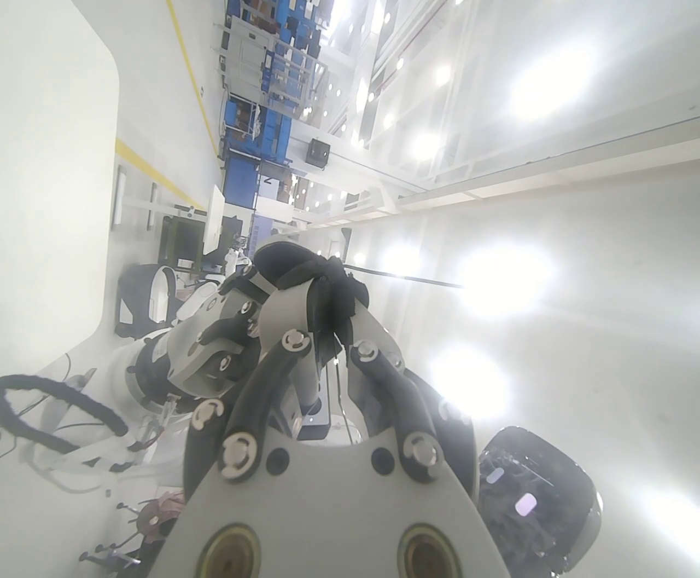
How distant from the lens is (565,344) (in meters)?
3.52

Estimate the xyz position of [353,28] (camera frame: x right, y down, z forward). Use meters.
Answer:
(0.375, -5.948, 5.606)

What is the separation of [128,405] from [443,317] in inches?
209.99

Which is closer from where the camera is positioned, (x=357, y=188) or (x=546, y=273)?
(x=546, y=273)

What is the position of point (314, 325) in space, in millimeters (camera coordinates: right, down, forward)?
(-11, 19, 121)

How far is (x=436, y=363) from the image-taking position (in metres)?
4.96

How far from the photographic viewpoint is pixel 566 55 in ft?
11.98

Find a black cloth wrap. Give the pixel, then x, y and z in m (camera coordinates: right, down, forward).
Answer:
[334, 318], at (-0.001, 0.017, 0.133)

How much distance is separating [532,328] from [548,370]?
633 mm

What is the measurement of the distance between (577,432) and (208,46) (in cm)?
741.0

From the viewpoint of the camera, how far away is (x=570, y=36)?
11.865ft

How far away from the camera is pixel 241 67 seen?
4362 mm

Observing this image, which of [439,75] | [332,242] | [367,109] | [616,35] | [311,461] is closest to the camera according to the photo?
[311,461]

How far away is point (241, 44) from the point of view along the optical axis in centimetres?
420.4

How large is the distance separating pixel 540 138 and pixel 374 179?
3.26 m

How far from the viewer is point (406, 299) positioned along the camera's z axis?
222.88 inches

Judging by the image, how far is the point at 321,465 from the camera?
0.201ft

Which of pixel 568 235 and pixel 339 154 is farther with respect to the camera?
pixel 339 154
